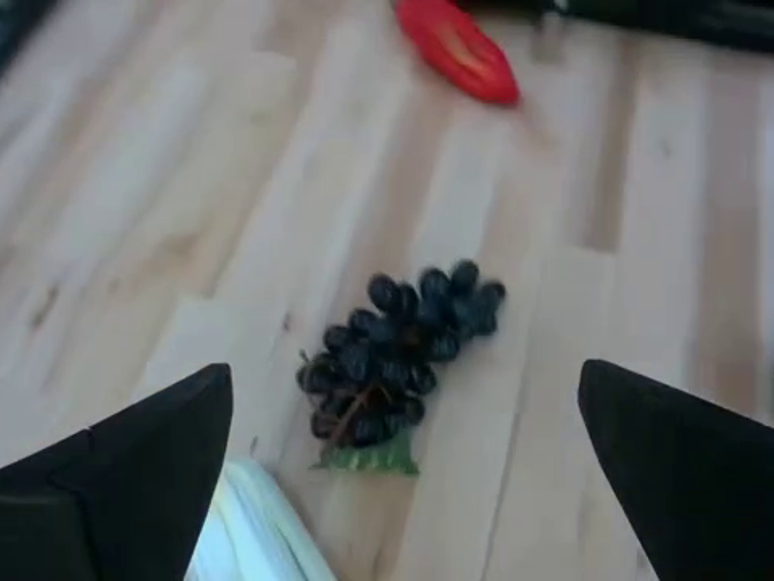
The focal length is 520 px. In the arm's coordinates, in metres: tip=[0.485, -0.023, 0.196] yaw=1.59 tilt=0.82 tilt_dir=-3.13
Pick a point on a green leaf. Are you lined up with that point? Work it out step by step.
Green leaf: at (382, 459)
Where the gripper would land, going straight down: (377, 493)
Offset right in the picture ~ 0.001 m
Offset up in the picture ~ 0.011 m
Picture right, in the arm's axes = (cos(yaw), sin(yaw)) = (cos(1.59), sin(1.59)) = (-0.019, 1.000)
Picture up, in the arm's axes = (-sin(yaw), cos(yaw)) = (-1.000, -0.019)
Move = offset right * picture right + offset up * picture up = 0.001 * (-0.019, 1.000) + 0.011 * (-1.000, -0.019) = (-0.011, 0.001) m
Target = tip + move = (0.485, -0.023) + (-0.011, 0.001) = (0.474, -0.022) m
Distance to move = sqrt((-0.011)**2 + 0.001**2) = 0.011 m
Lined up (within 0.02 m)? 0.011 < 0.02, so yes
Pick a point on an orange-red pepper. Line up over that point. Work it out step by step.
Orange-red pepper: at (458, 49)
Where the gripper would land, going straight down: (377, 493)
Offset right in the picture ~ 0.066 m
Offset up in the picture ~ 0.305 m
Picture right, in the arm's axes = (cos(yaw), sin(yaw)) = (cos(1.59), sin(1.59)) = (-0.019, 1.000)
Picture up, in the arm's axes = (-sin(yaw), cos(yaw)) = (-1.000, -0.019)
Move = offset right * picture right + offset up * picture up = 0.066 * (-0.019, 1.000) + 0.305 * (-1.000, -0.019) = (-0.306, 0.060) m
Target = tip + move = (0.485, -0.023) + (-0.306, 0.060) = (0.179, 0.037) m
Distance to move = sqrt((-0.306)**2 + 0.060**2) = 0.312 m
Lined up before the move (within 0.02 m)? 0.312 >= 0.02, so no
